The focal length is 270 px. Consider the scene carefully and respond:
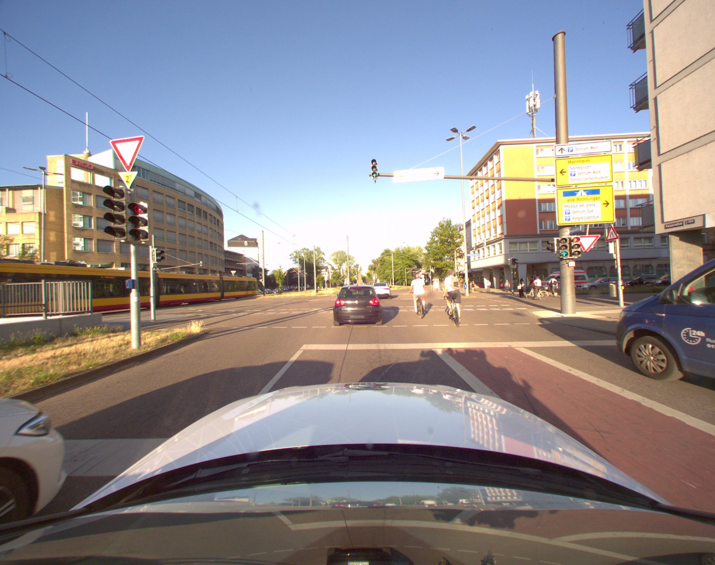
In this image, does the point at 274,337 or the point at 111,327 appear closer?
the point at 274,337

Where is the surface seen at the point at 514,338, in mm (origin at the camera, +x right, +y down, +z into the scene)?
(4008, 1495, 7078)

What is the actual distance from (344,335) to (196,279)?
92.7ft

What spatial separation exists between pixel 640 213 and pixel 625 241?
130 ft

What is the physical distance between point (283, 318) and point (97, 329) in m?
5.92

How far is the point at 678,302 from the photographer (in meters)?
3.79

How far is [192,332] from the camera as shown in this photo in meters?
8.24

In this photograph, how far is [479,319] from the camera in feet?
34.2

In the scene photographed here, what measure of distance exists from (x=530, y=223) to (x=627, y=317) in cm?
4296

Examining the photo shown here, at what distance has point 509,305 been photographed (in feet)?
50.9

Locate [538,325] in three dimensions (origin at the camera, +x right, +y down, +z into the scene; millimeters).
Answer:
(5819, 1448, 8823)

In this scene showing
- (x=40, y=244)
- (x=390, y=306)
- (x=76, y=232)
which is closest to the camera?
(x=390, y=306)

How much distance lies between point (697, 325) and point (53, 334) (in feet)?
46.9

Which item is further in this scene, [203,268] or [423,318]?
[203,268]

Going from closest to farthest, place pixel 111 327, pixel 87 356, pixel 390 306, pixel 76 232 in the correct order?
pixel 87 356
pixel 111 327
pixel 390 306
pixel 76 232

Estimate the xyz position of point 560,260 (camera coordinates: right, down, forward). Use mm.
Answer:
(29828, -3095, 40294)

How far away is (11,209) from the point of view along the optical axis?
44686mm

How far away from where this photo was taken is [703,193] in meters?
9.69

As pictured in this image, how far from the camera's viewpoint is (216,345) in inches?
260

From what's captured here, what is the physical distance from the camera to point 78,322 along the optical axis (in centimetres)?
864

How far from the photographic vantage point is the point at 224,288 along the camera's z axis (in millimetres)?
35490

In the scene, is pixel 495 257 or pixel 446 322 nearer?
pixel 446 322

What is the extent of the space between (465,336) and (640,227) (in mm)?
11838
